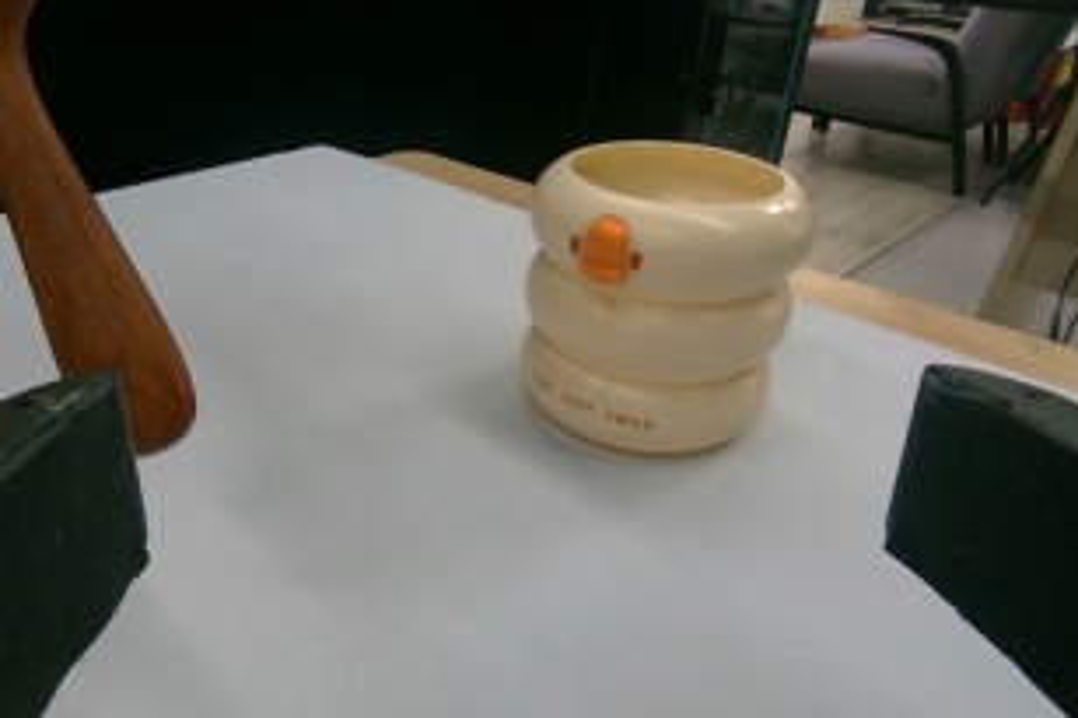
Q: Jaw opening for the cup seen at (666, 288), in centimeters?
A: My estimate is 9.7 centimeters.
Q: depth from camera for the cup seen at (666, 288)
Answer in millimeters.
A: 256 millimeters from the camera.
